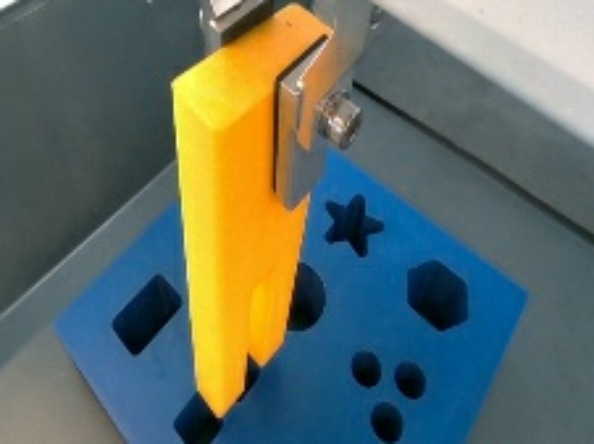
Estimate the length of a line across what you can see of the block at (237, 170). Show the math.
Real span ≈ 15.0 cm
Edge pixels: (211, 407), (254, 29)
Span in the image = sqrt((254 - 211)^2 + (407 - 29)^2) = 380 px
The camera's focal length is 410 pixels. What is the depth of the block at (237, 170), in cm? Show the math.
Depth = focal length * real span / span in the image = 410 * 15.0 / 380 = 16.2 cm
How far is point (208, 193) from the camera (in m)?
0.126
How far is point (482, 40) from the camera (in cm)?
6.5
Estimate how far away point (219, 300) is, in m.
0.156
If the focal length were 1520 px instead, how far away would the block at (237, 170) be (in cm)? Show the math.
Depth = focal length * real span / span in the image = 1520 * 15.0 / 380 = 60.0 cm
